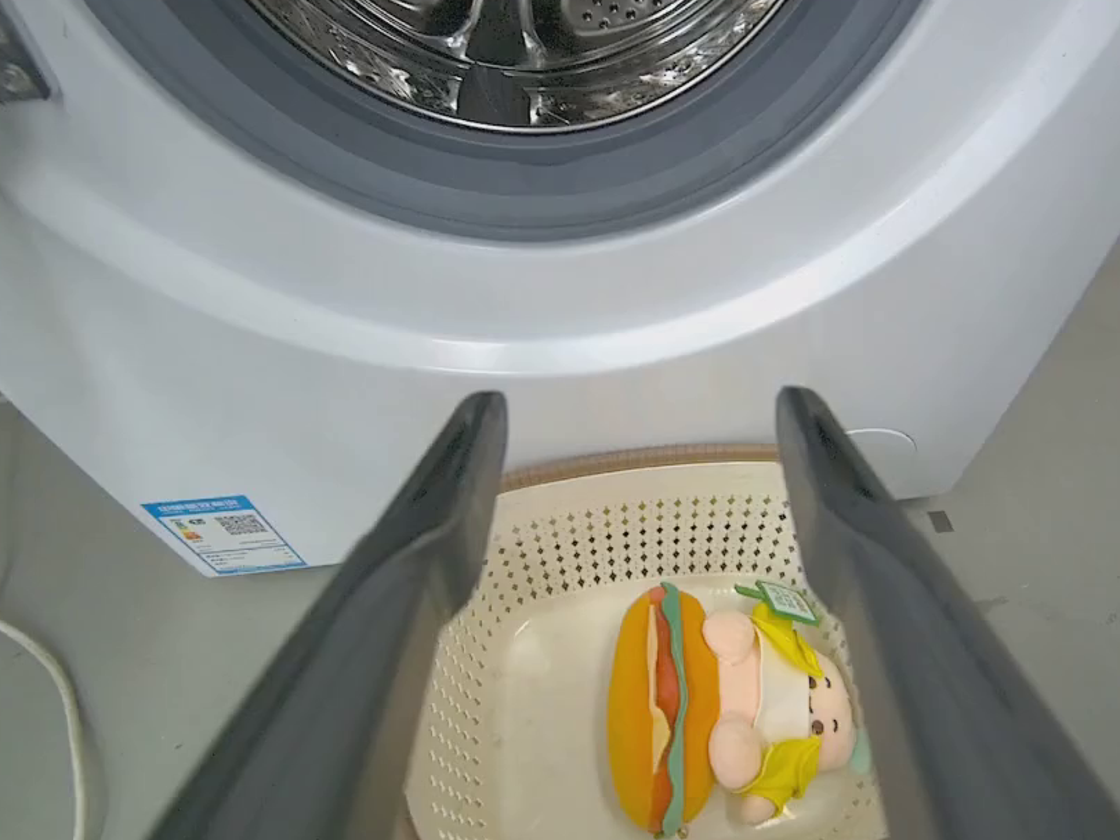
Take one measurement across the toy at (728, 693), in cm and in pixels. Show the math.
Physical size ~ 12.7 cm
Endpoints: (717, 612), (747, 823)
Apparent size = sqrt((747 - 717)**2 + (823 - 612)**2) = 213 px
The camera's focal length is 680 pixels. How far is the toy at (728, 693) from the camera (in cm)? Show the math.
Distance = focal length * physical size / apparent size = 680 * 12.7 / 213 = 40.5 cm
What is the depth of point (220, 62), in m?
0.262
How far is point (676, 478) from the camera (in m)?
0.464
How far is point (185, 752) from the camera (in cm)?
47.1
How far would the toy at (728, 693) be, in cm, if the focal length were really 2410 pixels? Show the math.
Distance = focal length * physical size / apparent size = 2410 * 12.7 / 213 = 143.7 cm
